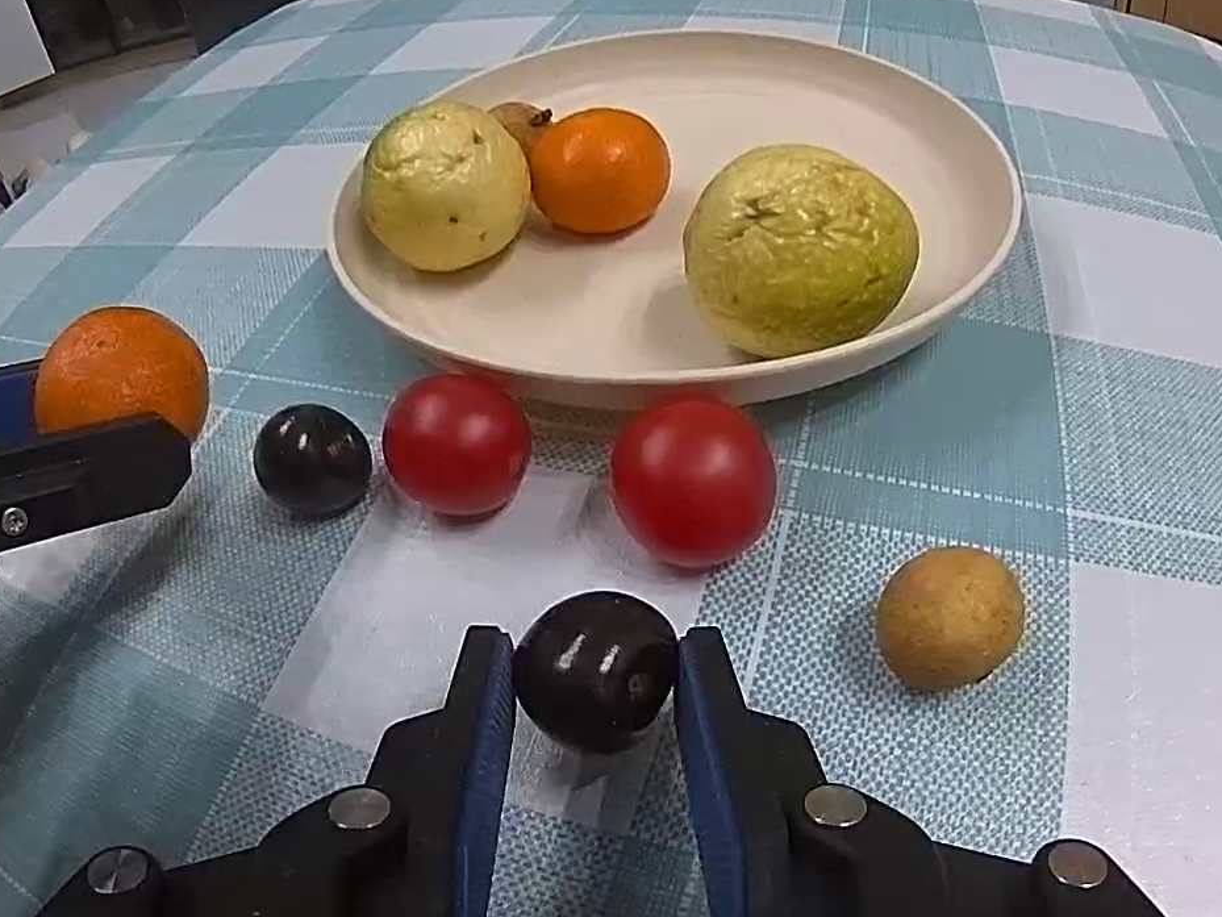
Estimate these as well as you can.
- Where, right or left, would the plate @ (x=881, y=103) be in a left-right mirrored copy of the picture? Return JSON.
- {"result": "left"}
- If you were aiming the camera, would you swing it right or left to put the plate @ (x=881, y=103) dead centre? Return JSON.
- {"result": "right"}
